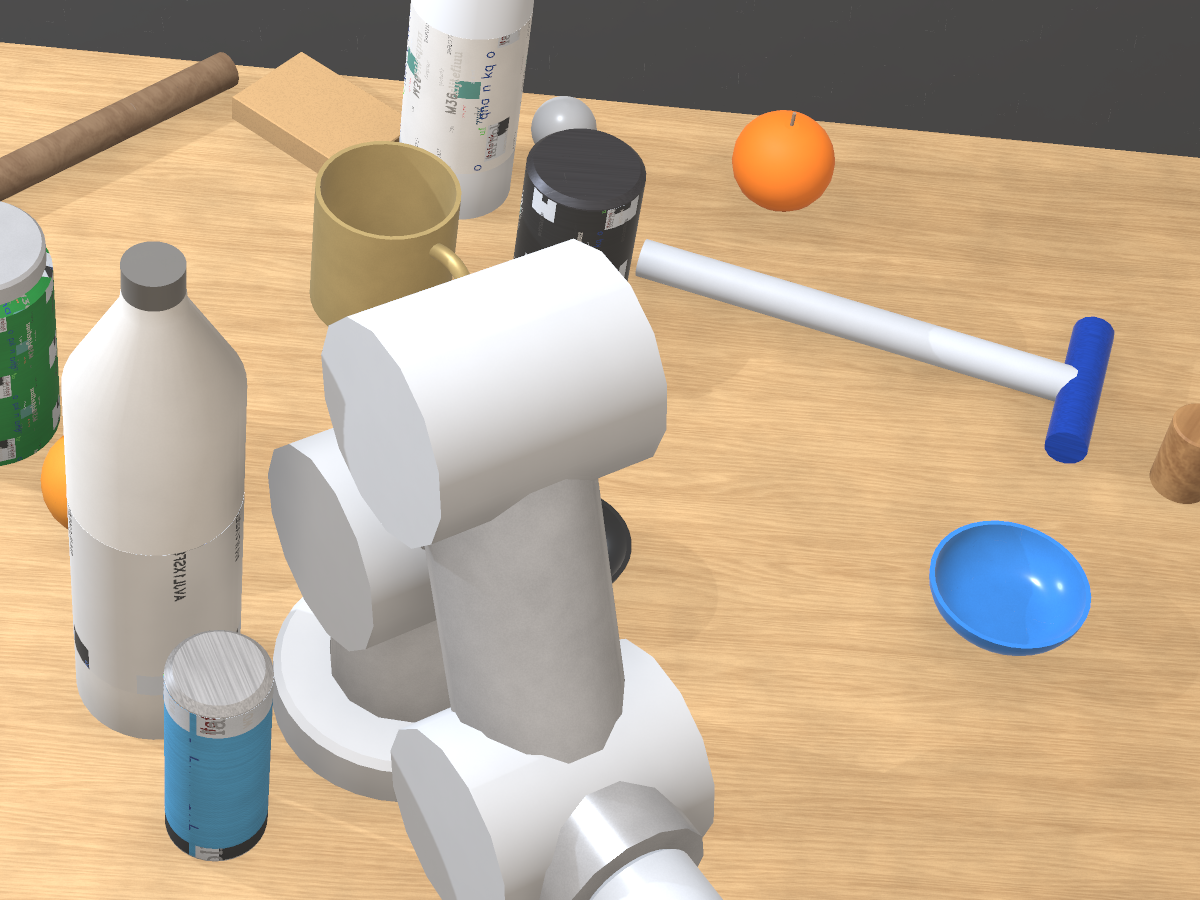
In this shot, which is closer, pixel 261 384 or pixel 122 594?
pixel 122 594

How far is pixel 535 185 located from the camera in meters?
1.525

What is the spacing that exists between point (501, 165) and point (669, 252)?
124mm

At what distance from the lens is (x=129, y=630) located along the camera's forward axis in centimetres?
128.1

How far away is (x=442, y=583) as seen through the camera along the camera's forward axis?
3.815 feet

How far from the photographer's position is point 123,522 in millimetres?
1220

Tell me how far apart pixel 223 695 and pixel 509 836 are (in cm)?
15.9

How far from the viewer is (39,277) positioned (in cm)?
138.4

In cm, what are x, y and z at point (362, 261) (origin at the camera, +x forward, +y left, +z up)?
(151.7, 14.3, 11.3)

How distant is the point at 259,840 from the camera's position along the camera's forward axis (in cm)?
131.1

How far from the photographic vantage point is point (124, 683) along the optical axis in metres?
1.316

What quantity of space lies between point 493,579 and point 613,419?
0.092 meters

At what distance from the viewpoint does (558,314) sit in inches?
43.90

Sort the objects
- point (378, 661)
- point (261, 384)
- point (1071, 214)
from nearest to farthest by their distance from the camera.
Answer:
point (378, 661)
point (261, 384)
point (1071, 214)

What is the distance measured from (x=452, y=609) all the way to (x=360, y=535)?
65mm

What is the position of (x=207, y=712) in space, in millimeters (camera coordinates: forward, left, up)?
(1207, 188, -126)

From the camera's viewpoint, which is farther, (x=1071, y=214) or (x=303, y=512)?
(x=1071, y=214)
